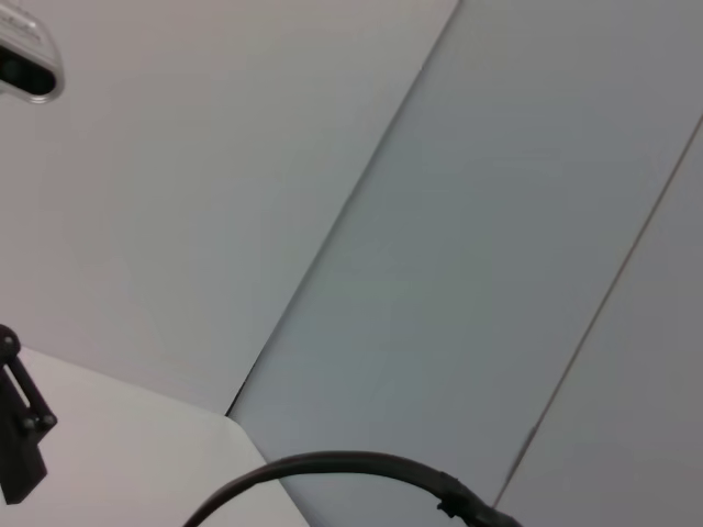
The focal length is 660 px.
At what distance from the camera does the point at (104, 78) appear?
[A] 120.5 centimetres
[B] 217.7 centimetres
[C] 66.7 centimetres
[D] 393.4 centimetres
C
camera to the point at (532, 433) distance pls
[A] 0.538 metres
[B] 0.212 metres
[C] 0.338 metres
A
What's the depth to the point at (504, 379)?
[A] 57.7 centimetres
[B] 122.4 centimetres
A
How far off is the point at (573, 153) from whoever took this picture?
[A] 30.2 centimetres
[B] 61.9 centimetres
B
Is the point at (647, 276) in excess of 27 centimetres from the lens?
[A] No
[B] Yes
B
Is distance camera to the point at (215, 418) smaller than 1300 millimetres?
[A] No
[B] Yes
B
